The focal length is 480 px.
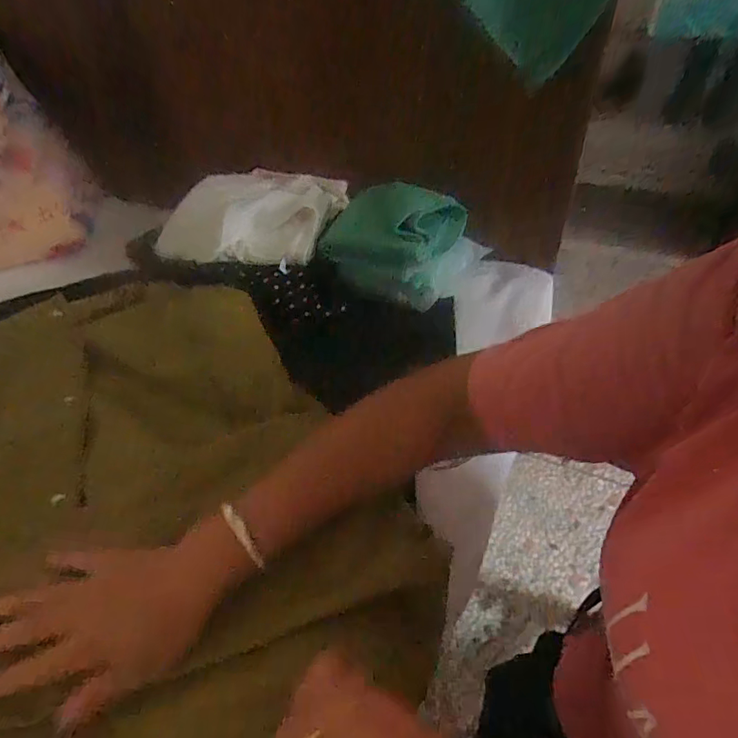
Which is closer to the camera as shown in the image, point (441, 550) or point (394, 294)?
point (441, 550)

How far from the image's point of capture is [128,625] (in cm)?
33.1

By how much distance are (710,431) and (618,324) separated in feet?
0.246

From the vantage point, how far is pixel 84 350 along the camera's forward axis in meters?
0.543

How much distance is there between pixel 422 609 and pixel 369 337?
0.358 m

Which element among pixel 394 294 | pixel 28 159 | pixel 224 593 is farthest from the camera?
pixel 28 159

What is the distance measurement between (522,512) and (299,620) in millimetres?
765

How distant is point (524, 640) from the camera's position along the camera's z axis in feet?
2.763

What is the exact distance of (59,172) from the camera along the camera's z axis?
0.876 metres

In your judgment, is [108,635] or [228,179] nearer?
[108,635]

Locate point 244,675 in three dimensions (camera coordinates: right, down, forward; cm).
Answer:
(-8.3, 20.4, 32.0)

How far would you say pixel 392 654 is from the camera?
1.066 ft

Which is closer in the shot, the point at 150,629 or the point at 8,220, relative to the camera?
the point at 150,629

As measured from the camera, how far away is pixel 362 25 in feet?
1.244

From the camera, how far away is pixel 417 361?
2.103 ft

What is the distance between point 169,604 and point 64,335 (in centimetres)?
35.8

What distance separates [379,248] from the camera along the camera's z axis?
577 millimetres

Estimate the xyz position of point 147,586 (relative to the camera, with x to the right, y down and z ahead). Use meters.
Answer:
(-0.159, 0.156, 0.345)

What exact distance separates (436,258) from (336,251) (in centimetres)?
12.6

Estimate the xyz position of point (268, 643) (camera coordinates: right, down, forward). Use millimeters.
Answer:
(-69, 187, 328)

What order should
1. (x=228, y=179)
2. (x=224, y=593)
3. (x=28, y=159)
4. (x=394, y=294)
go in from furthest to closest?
(x=28, y=159) → (x=228, y=179) → (x=394, y=294) → (x=224, y=593)

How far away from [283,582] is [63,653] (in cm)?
14.8

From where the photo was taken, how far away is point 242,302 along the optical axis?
0.588 meters
